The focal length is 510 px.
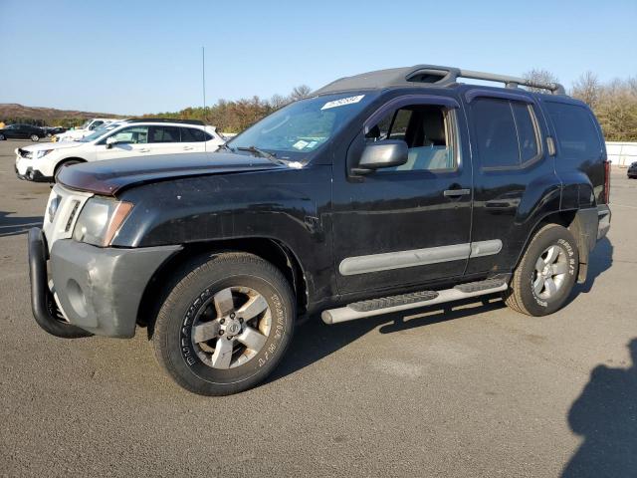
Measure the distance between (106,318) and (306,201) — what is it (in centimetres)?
134

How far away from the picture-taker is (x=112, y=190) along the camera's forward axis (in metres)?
2.76

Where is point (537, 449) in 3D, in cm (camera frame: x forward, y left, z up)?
(270, -116, -111)

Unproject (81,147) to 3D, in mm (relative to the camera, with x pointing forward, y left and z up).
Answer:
(12258, 5716, 2193)

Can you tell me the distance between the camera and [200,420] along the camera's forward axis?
2.89m

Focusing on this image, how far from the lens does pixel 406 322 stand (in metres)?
4.48

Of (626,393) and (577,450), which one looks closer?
(577,450)

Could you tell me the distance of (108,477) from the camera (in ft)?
7.84

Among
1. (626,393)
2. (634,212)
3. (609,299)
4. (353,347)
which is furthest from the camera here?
(634,212)

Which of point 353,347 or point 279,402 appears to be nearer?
point 279,402

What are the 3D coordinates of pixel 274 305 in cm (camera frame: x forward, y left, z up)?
(320, 28, -42)

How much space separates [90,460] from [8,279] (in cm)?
356

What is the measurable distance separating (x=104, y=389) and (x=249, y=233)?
1.35 metres

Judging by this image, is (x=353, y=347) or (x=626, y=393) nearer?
(x=626, y=393)

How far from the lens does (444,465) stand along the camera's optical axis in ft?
8.36

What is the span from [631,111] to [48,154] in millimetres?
40399

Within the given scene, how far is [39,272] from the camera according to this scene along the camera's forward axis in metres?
3.01

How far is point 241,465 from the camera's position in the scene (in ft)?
8.25

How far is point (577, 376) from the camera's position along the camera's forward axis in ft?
11.7

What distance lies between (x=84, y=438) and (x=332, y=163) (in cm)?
214

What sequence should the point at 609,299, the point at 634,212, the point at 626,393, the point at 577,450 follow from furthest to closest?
1. the point at 634,212
2. the point at 609,299
3. the point at 626,393
4. the point at 577,450

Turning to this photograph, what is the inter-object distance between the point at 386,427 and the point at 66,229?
7.27 feet

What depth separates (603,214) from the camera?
529cm
